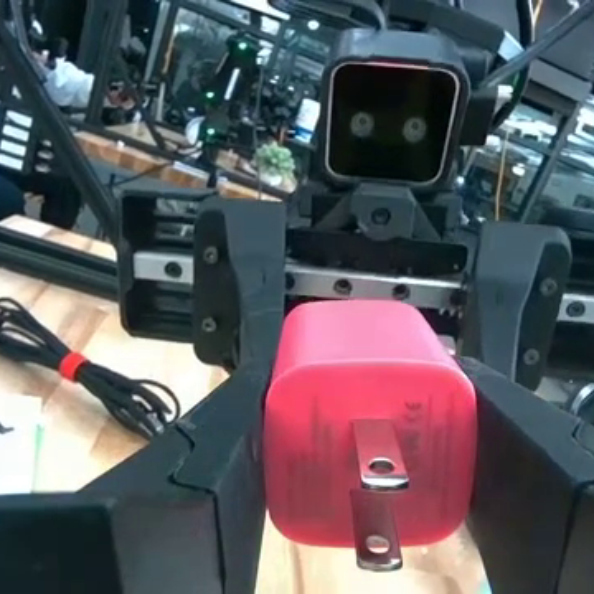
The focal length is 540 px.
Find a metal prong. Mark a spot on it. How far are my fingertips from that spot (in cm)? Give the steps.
Where the fingertips would meet: at (371, 385), depth ≈ 10.9 cm
Metal prong: at (381, 469), depth ≈ 7.7 cm
Forward = object depth − fingertip depth = 7.7 − 10.9 = -3.2 cm
Right of the fingertips ≈ -0.1 cm
Down from the fingertips ≈ 0.7 cm
Distance = √(forward² + right² + down²) = √((-3.2)² + (-0.1)² + 0.7²) = 3.3 cm
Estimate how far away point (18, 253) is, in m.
0.569
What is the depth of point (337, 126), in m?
0.189
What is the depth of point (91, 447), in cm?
36.3
